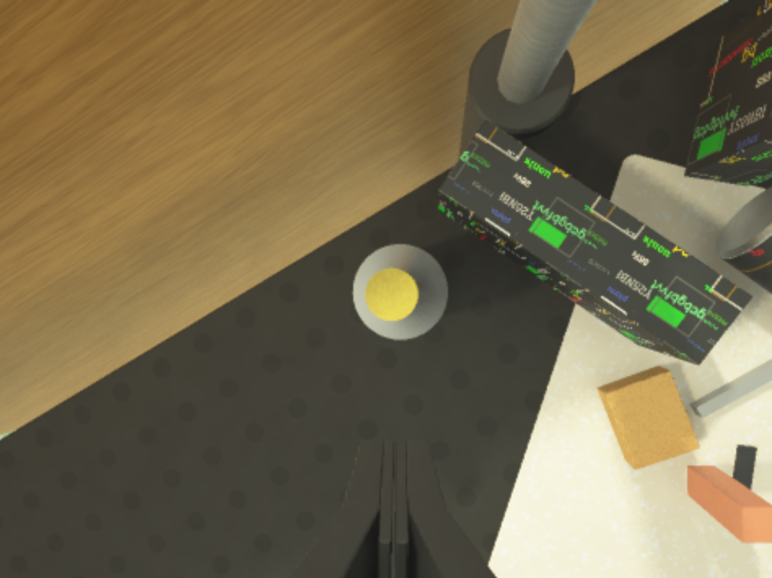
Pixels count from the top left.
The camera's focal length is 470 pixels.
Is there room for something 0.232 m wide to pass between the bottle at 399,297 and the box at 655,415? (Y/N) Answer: N
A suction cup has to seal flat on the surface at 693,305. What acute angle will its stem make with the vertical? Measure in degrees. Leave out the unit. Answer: 0
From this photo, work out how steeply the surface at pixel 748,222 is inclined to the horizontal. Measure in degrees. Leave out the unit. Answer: 90
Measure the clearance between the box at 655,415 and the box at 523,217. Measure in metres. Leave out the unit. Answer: 0.023
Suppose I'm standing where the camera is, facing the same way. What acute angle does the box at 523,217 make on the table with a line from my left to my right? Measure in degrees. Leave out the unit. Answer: 34
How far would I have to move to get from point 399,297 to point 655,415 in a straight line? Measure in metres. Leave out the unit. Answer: 0.279
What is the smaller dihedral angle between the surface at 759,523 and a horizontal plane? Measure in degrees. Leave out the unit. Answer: 0
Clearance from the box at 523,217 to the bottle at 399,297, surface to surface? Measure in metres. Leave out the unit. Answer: 0.041
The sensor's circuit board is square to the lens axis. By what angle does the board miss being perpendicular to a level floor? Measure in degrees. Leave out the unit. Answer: 83
